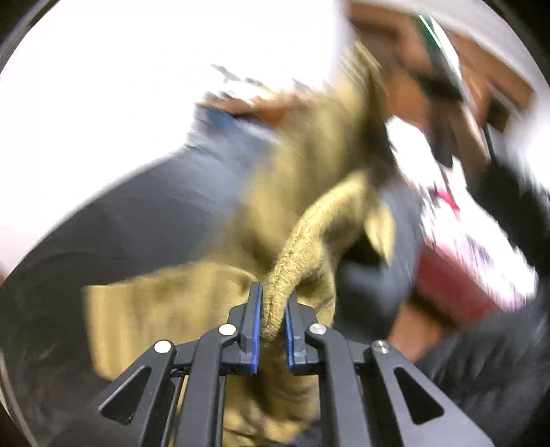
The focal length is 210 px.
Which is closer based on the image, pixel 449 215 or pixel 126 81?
pixel 449 215

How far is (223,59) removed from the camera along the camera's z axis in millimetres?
1212

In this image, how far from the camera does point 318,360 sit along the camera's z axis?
0.064 meters

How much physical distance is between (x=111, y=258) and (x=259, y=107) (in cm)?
142.5

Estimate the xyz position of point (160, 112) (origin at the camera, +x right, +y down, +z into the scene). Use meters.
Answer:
(-0.805, -0.835, 1.183)

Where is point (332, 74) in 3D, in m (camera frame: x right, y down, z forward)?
(0.722, -1.897, 2.003)

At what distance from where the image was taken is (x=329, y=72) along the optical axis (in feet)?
6.389

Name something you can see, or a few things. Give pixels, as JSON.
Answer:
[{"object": "dark-covered counter", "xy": [131, 213]}, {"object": "mustard-yellow knit sweater", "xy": [309, 220]}, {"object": "bed", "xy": [457, 275]}]

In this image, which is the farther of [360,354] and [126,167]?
[126,167]

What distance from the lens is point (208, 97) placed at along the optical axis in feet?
4.492

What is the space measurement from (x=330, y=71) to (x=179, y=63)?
5.824 ft

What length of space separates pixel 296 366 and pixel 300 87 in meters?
2.408

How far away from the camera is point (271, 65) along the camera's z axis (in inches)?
58.95

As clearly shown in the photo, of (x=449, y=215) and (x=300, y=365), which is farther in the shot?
(x=449, y=215)

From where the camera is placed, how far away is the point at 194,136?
4.952ft

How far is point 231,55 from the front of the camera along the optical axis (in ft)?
4.010

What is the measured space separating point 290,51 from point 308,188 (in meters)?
2.120

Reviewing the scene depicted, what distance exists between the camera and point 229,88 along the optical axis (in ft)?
4.688
